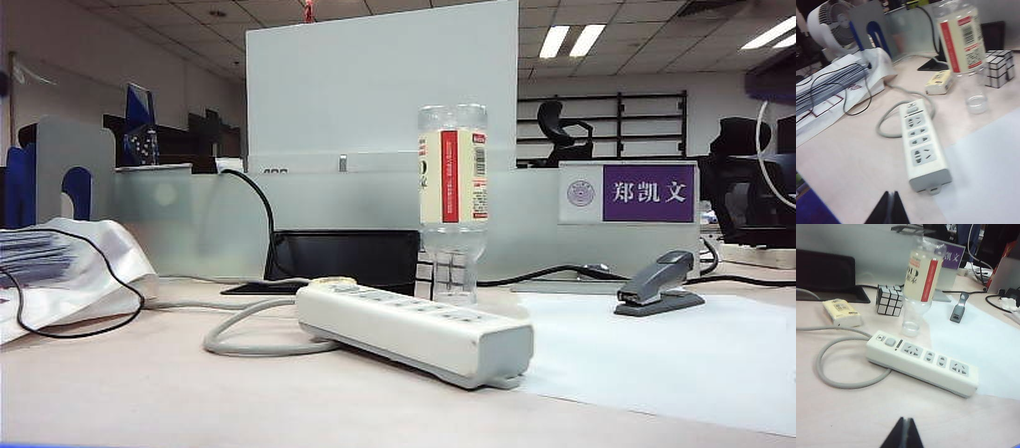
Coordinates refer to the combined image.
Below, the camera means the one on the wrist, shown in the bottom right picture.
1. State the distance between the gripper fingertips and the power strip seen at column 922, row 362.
approx. 25.1 cm
